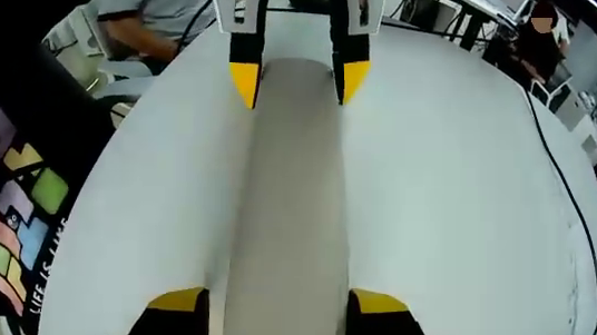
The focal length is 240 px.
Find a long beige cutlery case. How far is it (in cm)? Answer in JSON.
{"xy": [287, 232], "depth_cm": 10.2}
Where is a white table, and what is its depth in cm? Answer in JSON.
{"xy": [449, 165], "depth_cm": 16.1}
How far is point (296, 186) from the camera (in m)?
0.112
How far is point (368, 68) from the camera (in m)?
0.149
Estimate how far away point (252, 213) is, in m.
0.109
